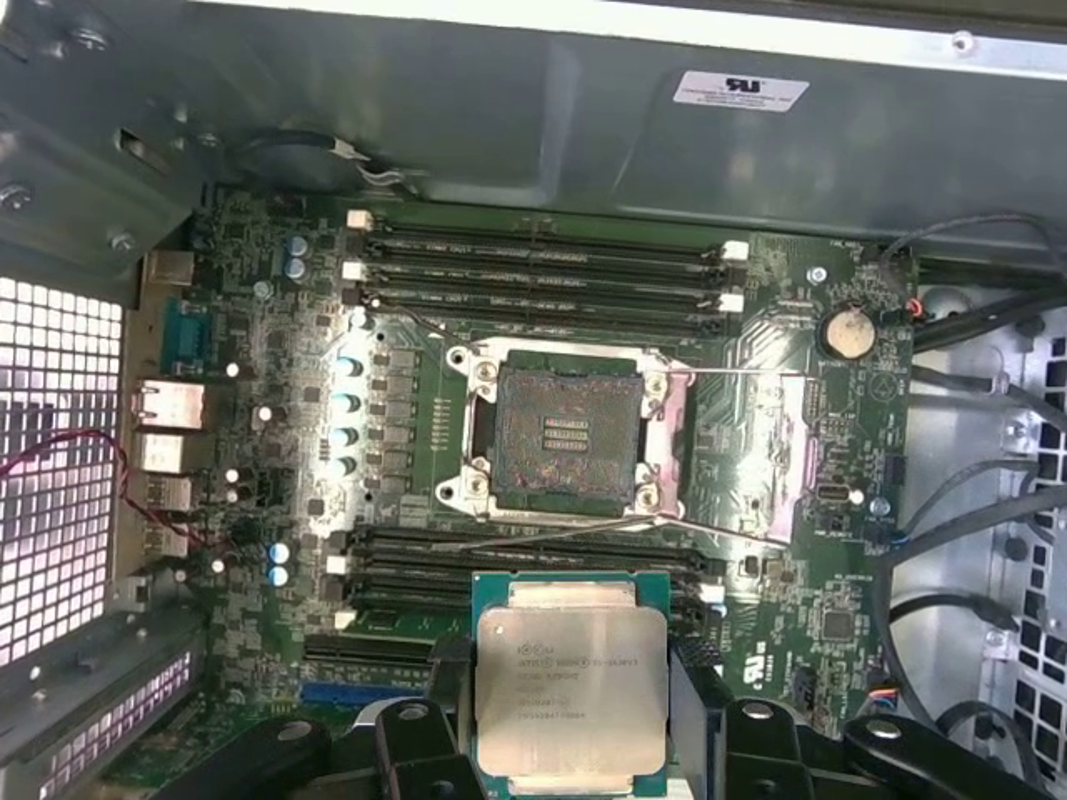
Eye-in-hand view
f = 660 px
Question: With axes x right, y down, z forward, give the vector in m that goes from the camera to the cpu.
Answer: (0.008, 0.062, 0.144)

Question: From the gripper camera's point of view, where exactly is the bare square socket? Please answer with x, y, z in m using the axes x right, y down, z forward.
Answer: (0.016, 0.012, 0.273)

